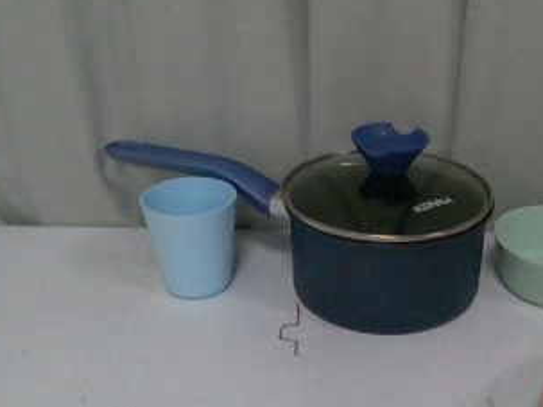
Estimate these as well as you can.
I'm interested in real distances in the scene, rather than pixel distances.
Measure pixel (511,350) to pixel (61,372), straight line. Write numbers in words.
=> three hundred thirty-eight millimetres
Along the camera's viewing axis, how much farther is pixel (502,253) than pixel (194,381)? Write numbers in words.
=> seventy-seven millimetres
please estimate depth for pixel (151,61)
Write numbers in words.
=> six hundred sixteen millimetres
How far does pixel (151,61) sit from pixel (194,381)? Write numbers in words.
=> two hundred sixty-six millimetres
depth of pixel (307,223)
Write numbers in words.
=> five hundred thirty-six millimetres
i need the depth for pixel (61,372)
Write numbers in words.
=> five hundred thirty-five millimetres
